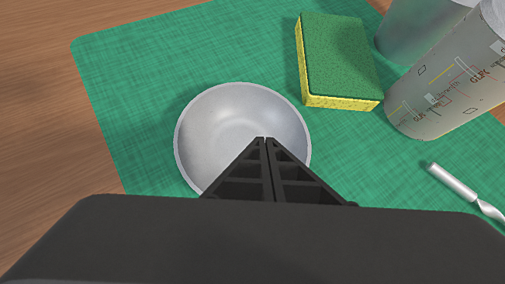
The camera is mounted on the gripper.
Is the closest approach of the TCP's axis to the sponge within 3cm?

no

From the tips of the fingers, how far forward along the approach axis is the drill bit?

Something like 7.9cm.

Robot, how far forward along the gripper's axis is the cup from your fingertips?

14.2cm in the pointing direction.

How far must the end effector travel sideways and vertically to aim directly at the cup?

You'd go 15.8cm to the right and 7.6cm up.

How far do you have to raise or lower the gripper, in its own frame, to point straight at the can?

You need 2.8cm up.

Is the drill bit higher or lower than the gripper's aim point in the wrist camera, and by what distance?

Approximately 8.2cm down.

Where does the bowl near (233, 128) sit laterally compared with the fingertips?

That's 2.2cm to the left.

